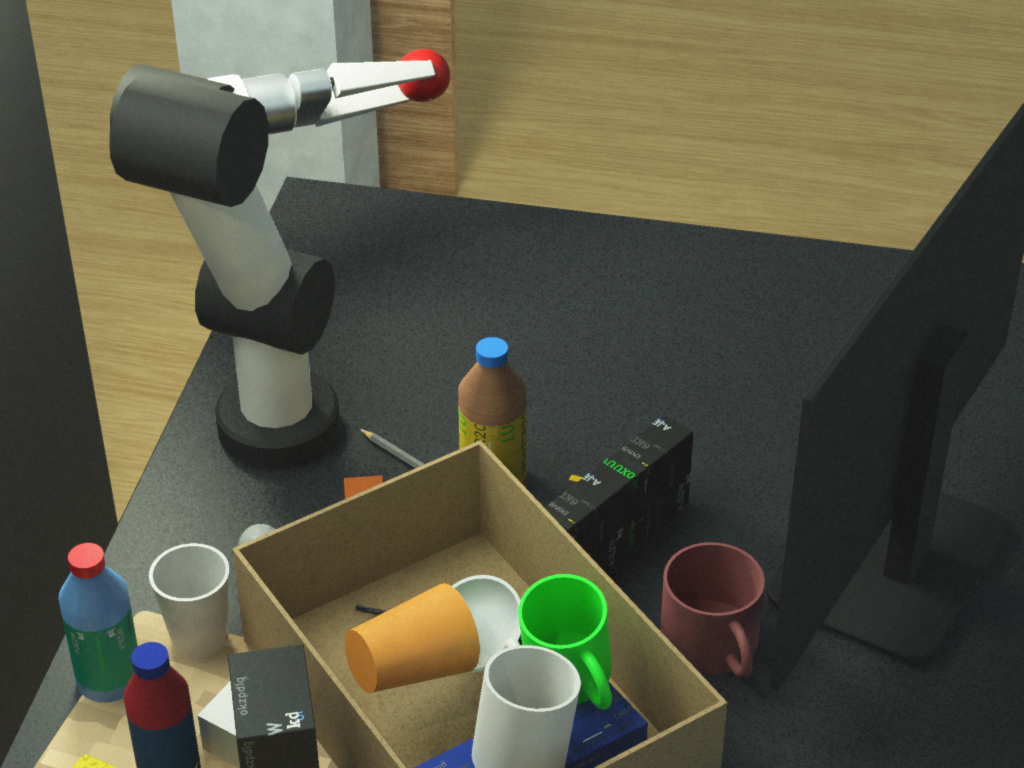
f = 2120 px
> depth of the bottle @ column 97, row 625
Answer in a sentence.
The camera is 1.83 m from the bottle @ column 97, row 625.
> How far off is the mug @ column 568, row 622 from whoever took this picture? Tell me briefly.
Approximately 1.84 m.
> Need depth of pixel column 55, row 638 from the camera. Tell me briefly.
Roughly 2.80 m.
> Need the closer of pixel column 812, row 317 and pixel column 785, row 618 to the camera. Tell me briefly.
Pixel column 785, row 618.
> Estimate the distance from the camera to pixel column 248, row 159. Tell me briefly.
Estimated at 1.83 m.
